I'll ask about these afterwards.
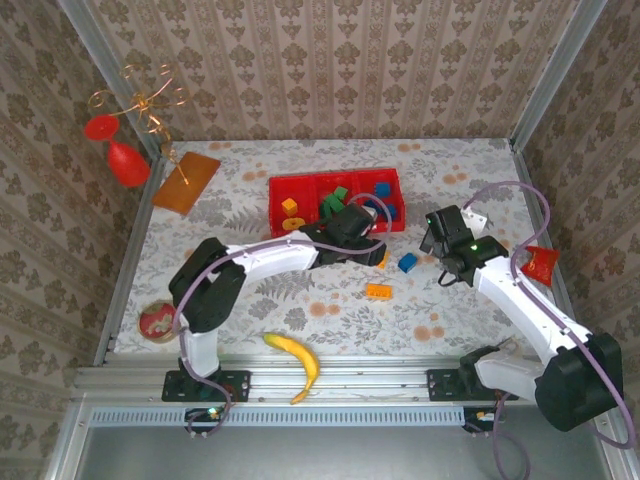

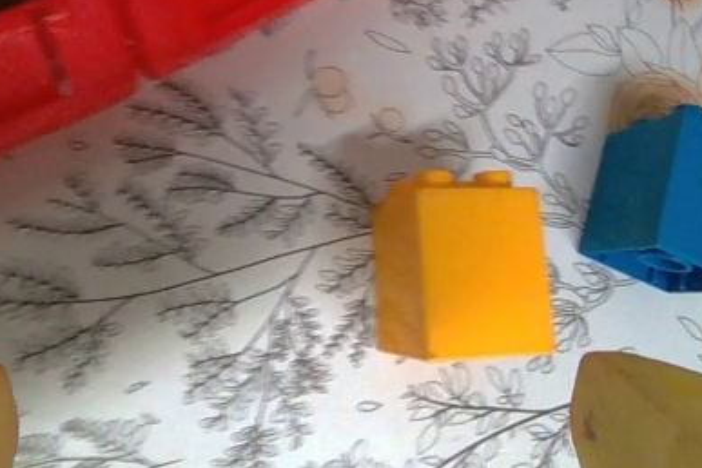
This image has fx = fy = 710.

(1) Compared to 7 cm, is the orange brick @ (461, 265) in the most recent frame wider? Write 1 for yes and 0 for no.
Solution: 0
